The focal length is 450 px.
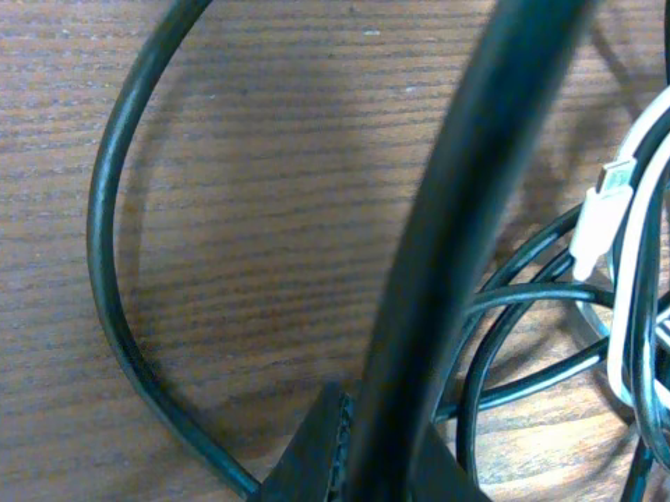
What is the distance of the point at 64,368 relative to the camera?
0.10 meters

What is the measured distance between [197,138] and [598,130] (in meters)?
0.11

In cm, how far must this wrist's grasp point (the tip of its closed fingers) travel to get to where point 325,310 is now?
2.6

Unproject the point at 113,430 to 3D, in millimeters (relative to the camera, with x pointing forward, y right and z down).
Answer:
(101, -48, 39)

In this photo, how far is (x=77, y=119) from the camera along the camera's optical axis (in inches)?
4.09

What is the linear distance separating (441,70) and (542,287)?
6.3 centimetres

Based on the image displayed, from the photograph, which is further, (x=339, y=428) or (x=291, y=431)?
(x=291, y=431)

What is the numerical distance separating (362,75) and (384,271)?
5.1 cm

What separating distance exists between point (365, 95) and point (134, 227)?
64 millimetres

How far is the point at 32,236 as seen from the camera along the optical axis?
3.97 inches

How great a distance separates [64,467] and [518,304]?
0.355 feet

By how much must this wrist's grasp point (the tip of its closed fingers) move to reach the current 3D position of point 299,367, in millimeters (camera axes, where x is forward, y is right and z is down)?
(13, -14, -6)

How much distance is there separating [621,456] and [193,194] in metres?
0.14

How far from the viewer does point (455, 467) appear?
0.06 metres

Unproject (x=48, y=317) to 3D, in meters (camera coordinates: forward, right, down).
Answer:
(0.100, -0.061, 0.014)

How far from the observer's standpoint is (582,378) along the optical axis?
0.12 m

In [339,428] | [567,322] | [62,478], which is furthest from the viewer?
[567,322]

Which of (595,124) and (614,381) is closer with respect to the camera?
(614,381)

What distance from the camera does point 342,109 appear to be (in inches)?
4.52

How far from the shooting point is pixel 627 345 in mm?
99

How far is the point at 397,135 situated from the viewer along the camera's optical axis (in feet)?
0.38

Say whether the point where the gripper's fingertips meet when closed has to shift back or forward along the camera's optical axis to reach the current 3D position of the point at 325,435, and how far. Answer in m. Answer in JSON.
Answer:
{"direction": "back", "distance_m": 0.024}

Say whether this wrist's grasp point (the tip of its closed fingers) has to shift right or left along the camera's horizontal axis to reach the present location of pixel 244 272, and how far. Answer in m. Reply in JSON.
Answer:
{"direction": "left", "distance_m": 0.026}

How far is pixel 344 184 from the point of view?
4.47 inches

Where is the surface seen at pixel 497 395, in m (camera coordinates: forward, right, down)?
(0.111, 0.041, 0.036)

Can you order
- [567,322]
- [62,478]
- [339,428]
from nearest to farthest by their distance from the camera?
[339,428]
[62,478]
[567,322]
